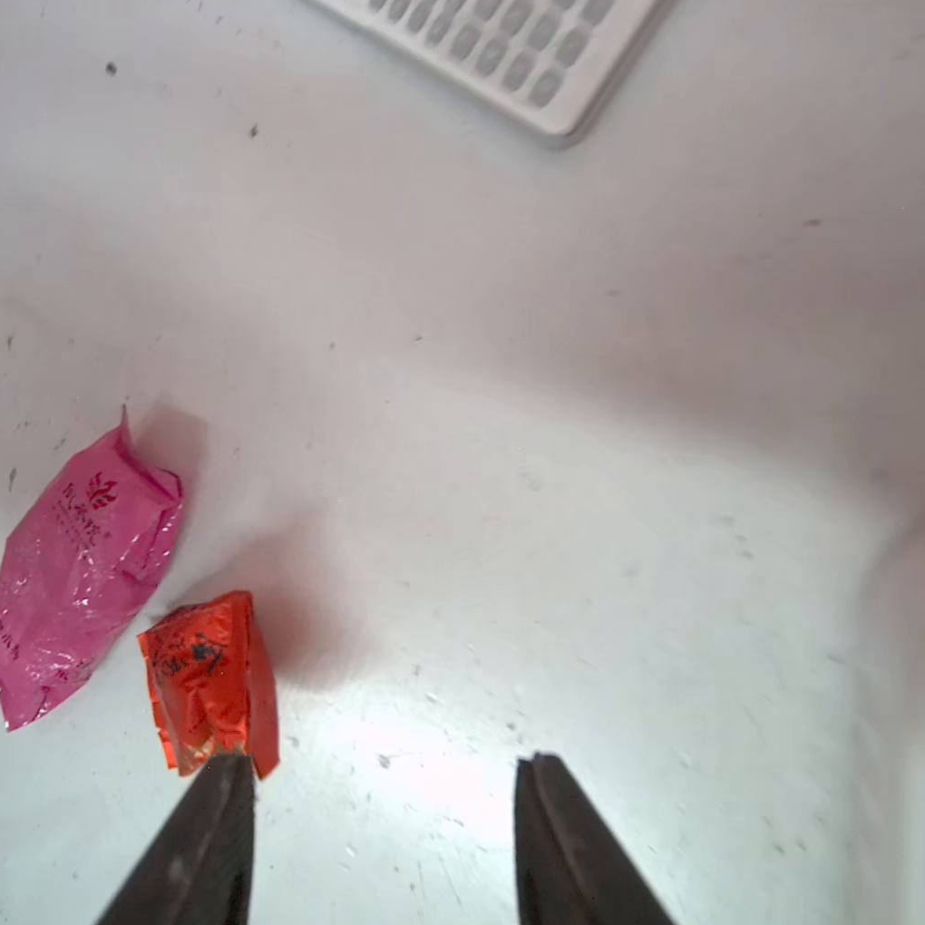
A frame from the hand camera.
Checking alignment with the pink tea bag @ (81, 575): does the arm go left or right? Left.
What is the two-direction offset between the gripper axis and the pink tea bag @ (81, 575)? Go 12.8 cm to the left and 6.2 cm down.
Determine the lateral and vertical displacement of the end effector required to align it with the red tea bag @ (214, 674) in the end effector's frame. In the end effector's frame, pointing the fingers straight at the red tea bag @ (214, 674) calls for a shift of 6.5 cm to the left and 7.0 cm down.
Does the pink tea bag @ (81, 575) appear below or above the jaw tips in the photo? The pink tea bag @ (81, 575) appears above the jaw tips in the photo.
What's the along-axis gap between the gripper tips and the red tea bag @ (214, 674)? Looks like 9.1 cm.
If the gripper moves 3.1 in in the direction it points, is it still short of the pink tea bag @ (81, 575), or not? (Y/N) Y
